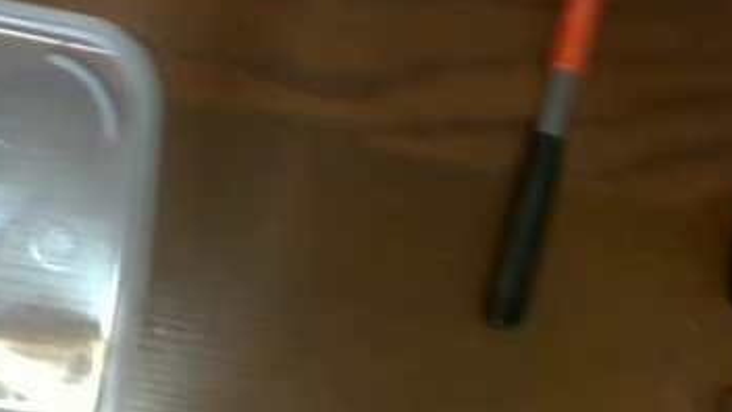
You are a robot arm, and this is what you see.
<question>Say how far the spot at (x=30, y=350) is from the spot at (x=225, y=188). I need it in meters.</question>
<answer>0.109m</answer>
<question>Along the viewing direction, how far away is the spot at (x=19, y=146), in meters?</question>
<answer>0.242m</answer>
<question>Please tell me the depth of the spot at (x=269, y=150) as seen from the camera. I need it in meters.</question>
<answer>0.262m</answer>
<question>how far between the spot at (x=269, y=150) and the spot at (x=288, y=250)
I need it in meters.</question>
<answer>0.042m</answer>
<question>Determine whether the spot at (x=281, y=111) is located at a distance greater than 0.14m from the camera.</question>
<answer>yes</answer>
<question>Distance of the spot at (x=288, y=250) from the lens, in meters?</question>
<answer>0.274m</answer>
